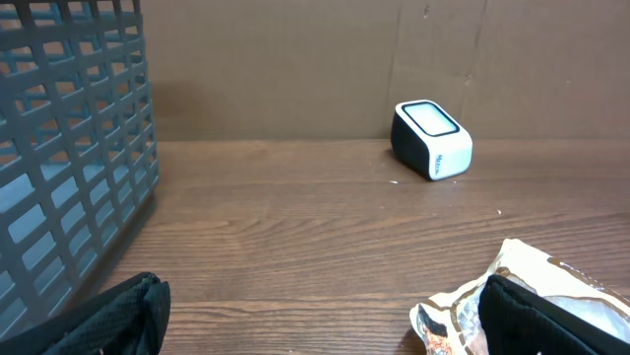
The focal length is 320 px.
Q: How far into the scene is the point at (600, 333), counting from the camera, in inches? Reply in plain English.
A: It's roughly 2.4 in from the lens.
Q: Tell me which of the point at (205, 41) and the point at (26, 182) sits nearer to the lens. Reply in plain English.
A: The point at (26, 182) is closer to the camera.
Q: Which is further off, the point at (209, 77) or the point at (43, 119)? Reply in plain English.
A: The point at (209, 77) lies farther out.
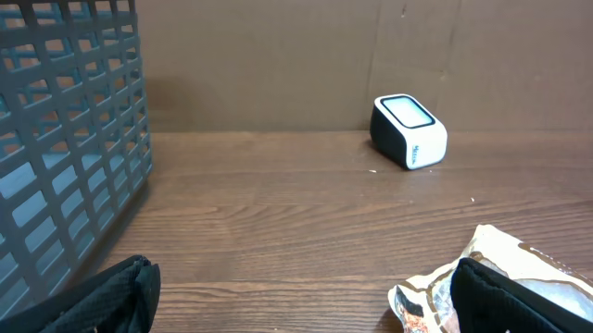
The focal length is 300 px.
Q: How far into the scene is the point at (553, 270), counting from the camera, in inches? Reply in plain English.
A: It's roughly 10.7 in from the lens.
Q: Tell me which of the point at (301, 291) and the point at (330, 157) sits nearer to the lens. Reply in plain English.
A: The point at (301, 291) is closer to the camera.
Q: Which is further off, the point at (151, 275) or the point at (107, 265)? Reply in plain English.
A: The point at (107, 265) lies farther out.
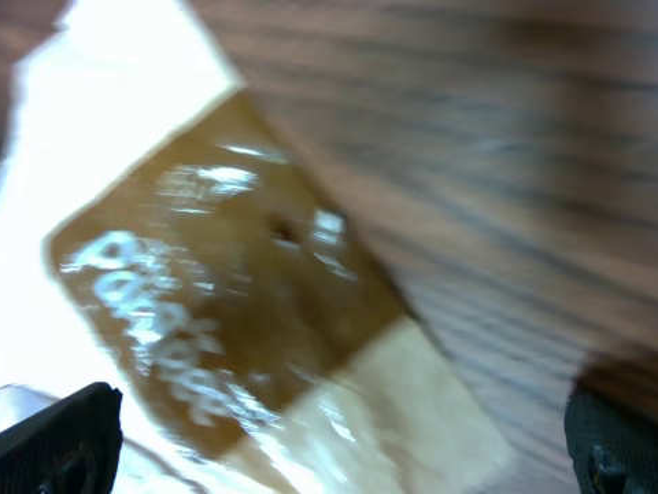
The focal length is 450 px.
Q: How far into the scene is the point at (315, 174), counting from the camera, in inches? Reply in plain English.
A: It's roughly 4.2 in from the lens.
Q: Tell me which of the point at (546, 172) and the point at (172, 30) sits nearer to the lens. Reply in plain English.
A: The point at (546, 172) is closer to the camera.
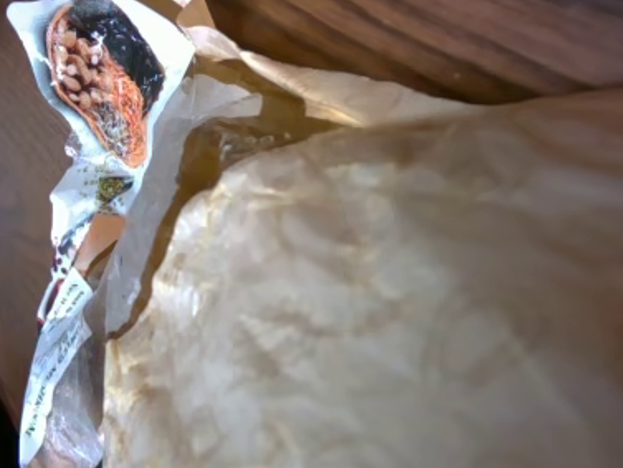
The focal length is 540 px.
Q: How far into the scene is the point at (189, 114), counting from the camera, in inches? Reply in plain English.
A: It's roughly 4.4 in from the lens.
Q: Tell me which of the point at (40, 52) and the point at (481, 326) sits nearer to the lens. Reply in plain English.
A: The point at (481, 326) is closer to the camera.
